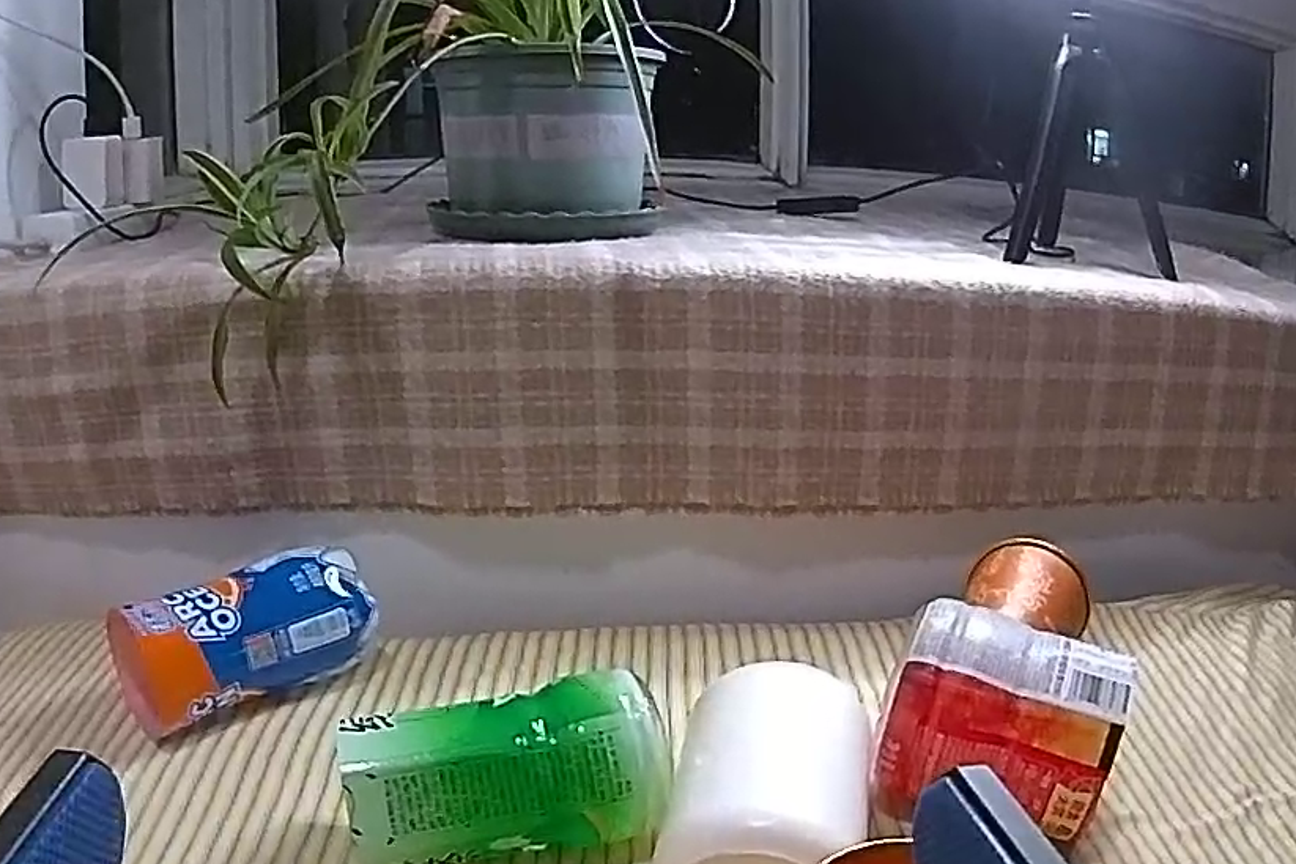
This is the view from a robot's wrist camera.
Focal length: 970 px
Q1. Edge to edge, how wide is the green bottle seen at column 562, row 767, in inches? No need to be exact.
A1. It measures about 2 in.

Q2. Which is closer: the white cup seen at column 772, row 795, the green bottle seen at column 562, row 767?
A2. The white cup, by the look of it.

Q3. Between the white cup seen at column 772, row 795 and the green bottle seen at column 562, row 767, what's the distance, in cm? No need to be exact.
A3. The distance is about 8 cm.

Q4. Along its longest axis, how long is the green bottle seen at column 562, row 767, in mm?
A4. Maybe 115 mm.

